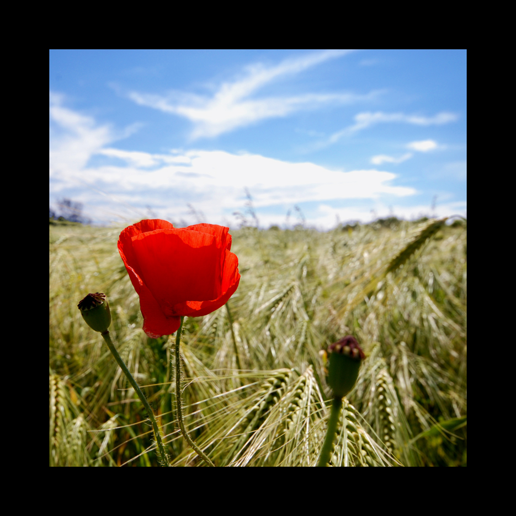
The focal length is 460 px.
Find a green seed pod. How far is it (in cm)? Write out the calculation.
Location: (344, 365)
Opposite edges: (338, 397), (349, 335)
Span in pixels = √((349 - 338)² + (397 - 335)²) = 63 px
True span ≈ 2.0 cm
Depth = focal length · true span / span in pixels = 460 · 2.0 / 63 = 14.6 cm
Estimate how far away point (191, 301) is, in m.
0.174
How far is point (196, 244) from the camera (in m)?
0.171
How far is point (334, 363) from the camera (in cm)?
14.6
